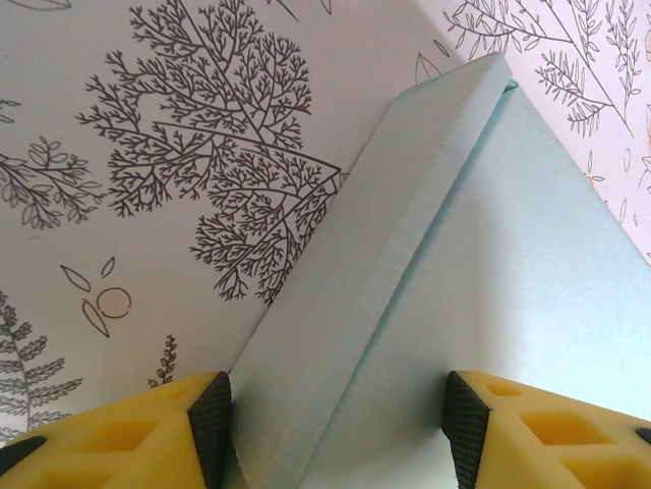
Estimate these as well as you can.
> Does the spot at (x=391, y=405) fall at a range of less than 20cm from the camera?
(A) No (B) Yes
B
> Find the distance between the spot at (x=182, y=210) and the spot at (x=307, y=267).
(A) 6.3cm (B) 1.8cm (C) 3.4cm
C
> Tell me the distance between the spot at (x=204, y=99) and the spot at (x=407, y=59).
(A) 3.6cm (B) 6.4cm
B
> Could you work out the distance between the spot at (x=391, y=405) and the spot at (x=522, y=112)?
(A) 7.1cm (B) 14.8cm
A
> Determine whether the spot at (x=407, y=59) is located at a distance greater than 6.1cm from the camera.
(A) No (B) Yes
B
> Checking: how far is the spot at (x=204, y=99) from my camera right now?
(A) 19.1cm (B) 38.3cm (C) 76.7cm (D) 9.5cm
D
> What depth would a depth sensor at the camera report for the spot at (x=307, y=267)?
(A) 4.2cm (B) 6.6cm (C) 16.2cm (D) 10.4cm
D
